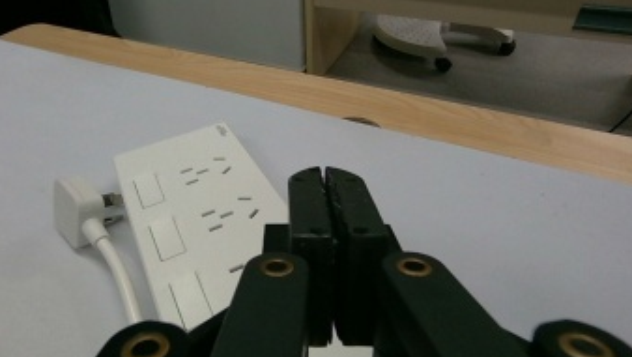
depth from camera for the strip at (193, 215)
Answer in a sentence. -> That's 23.0 centimeters.
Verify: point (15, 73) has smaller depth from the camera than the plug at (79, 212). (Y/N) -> N
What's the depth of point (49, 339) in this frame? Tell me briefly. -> Looks like 19.8 centimeters.
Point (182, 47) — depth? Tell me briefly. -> 153.1 centimeters or so.
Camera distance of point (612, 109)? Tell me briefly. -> Looks like 146.7 centimeters.
